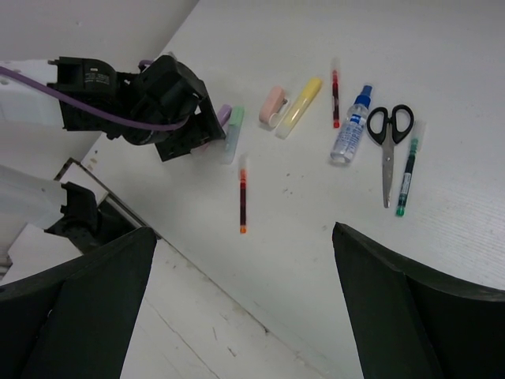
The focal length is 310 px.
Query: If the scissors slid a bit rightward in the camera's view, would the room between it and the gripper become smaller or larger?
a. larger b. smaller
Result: a
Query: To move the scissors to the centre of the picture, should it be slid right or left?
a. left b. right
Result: a
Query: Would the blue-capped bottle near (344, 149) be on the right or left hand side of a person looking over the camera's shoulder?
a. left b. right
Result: b
